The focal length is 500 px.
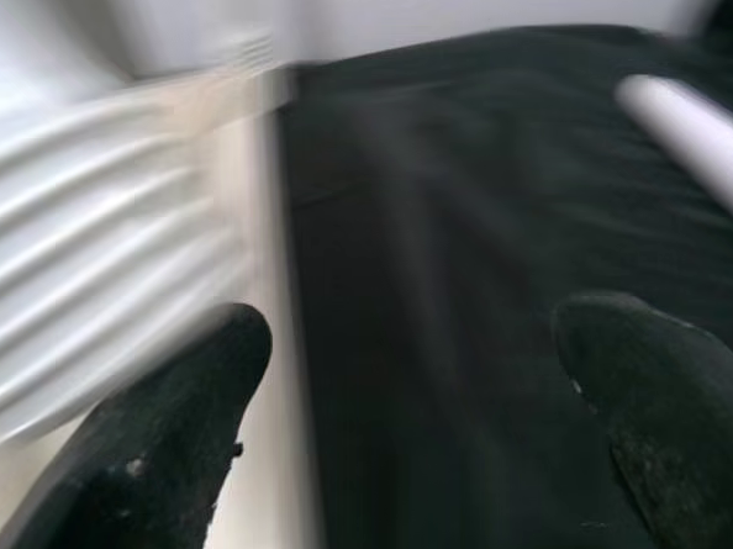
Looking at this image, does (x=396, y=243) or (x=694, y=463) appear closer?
(x=694, y=463)

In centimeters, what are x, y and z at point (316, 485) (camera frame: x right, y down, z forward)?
(-1.8, 7.8, 18.4)

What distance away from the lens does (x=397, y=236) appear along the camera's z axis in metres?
0.322

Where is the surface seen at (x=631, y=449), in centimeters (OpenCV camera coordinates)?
(3.9, 2.6, 7.3)

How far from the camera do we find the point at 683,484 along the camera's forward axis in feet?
0.211

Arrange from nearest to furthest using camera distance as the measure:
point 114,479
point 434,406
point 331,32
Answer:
point 114,479
point 434,406
point 331,32

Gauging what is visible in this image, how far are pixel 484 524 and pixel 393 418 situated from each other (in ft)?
0.180

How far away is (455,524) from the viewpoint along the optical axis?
0.163 m

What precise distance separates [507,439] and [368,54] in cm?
46.2

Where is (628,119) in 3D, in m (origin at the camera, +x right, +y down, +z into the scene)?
(0.220, -0.130, 0.412)

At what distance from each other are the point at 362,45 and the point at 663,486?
538 millimetres

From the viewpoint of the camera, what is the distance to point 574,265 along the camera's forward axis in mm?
279

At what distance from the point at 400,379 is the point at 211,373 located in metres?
0.154

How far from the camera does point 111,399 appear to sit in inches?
2.60

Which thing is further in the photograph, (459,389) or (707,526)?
(459,389)

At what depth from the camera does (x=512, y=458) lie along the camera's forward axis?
0.593 feet

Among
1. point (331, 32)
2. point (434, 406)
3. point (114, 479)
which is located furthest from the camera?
point (331, 32)

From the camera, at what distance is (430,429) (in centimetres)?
19.6

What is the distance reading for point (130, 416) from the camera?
62mm

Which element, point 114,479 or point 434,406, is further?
point 434,406

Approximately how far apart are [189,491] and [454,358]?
0.569ft

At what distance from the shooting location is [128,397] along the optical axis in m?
0.065
